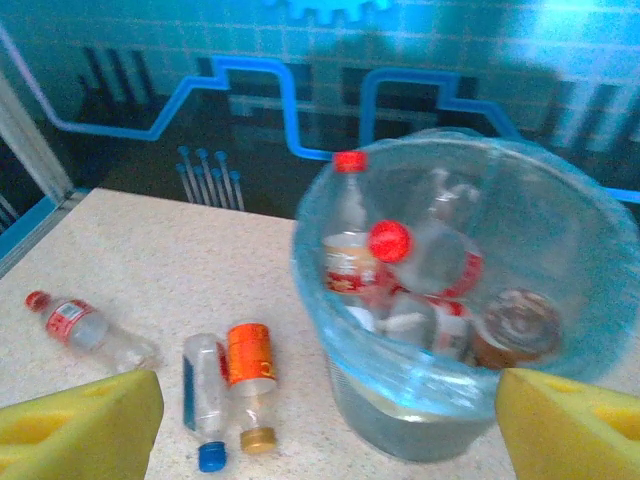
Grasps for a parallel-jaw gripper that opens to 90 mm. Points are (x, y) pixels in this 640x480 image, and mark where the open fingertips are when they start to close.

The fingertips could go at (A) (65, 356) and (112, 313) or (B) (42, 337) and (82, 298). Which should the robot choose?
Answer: A

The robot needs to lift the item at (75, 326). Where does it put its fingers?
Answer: [[74, 359], [116, 316]]

